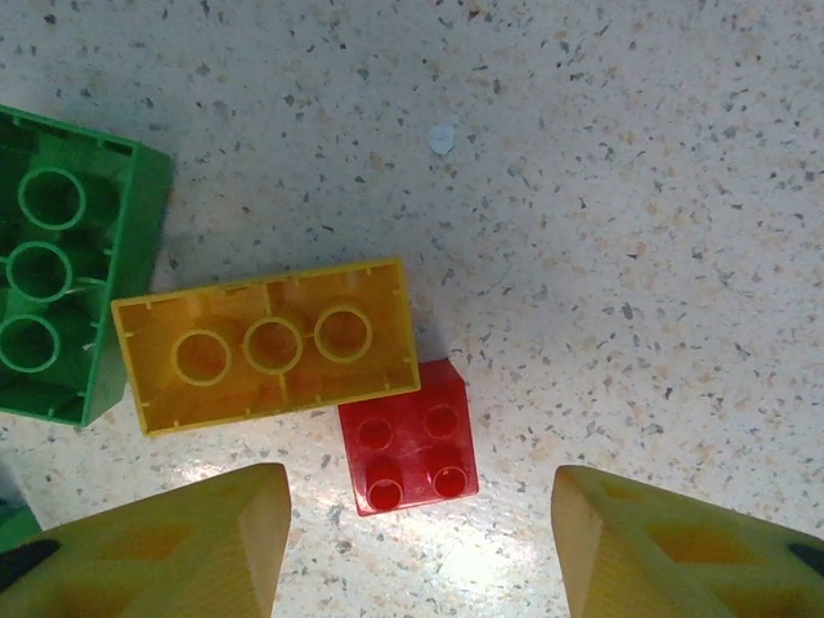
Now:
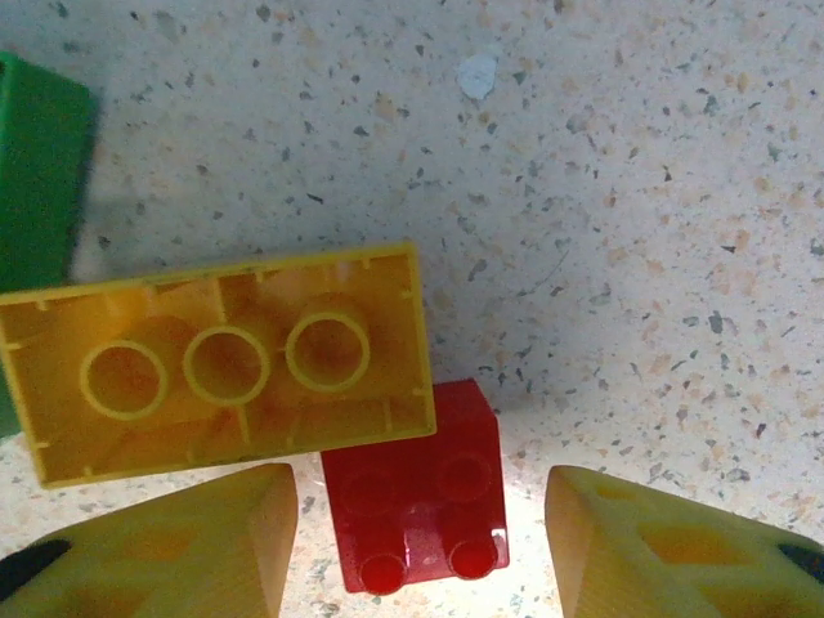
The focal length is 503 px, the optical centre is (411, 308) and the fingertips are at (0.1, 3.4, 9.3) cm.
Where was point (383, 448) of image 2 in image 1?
[383, 401]
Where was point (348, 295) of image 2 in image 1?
[356, 294]
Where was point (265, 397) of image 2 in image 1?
[298, 368]
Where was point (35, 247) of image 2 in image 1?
[131, 269]
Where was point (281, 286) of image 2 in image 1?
[310, 289]
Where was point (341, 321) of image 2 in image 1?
[352, 312]
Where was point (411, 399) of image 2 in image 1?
[402, 366]
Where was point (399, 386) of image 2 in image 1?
[393, 358]
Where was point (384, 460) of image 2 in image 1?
[384, 411]
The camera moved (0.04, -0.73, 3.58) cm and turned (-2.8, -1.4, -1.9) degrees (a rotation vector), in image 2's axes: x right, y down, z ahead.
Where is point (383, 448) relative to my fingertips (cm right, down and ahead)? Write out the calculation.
Same point in image 1: (383, 401)
Lens distortion: small
Corrected for the turn = (383, 401) rotated by (2.8, 1.4, 1.9) degrees = (393, 375)
Shift in y = 375 - 448 = -73 px
Pixels from centre = 375 - 308 = 67 px
Depth = (focal length * move down - pixels from centre * move ahead) / shift = (503 * (-0.73) - 67 * 3.58) / (-73) = (-367.19 - 239.86) / (-73) = -607.05 / (-73) = 8.3 cm
Right of the camera = (x - centre x) * depth / focal length = (383 - 411) * 8.3 / 503 = -0.5 cm
Down from the camera = (y - centre y) * depth / focal length = (448 - 308) * 8.3 / 503 = 2.3 cm
Offset = (right, down, depth) - fingertips = (-0.5, 2.3, 8.3) - (0.1, 3.4, 9.3) = (-0.6, -1.1, -1.0) cm
Would the fingertips close on that exact spot? maybe
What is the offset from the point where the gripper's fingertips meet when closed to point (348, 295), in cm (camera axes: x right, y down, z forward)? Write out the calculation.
Same point in image 1: (356, 294)
Lens distortion: small
Corrected for the turn = (356, 294) rotated by (2.8, 1.4, 1.9) degrees = (369, 268)
Shift in y = 268 - 295 = -27 px
Pixels from centre = 268 - 308 = -40 px
Depth = (focal length * move down - pixels from centre * move ahead) / shift = (503 * (-0.73) - (-40) * 3.58) / (-27) = (-367.19 - (-143.2)) / (-27) = -223.99 / (-27) = 8.3 cm
Right of the camera = (x - centre x) * depth / focal length = (348 - 411) * 8.3 / 503 = -1.0 cm
Down from the camera = (y - centre y) * depth / focal length = (295 - 308) * 8.3 / 503 = -0.2 cm
Offset = (right, down, depth) - fingertips = (-1.0, -0.2, 8.3) - (0.1, 3.4, 9.3) = (-1.1, -3.6, -1.0) cm
Would the fingertips close on that exact spot? no
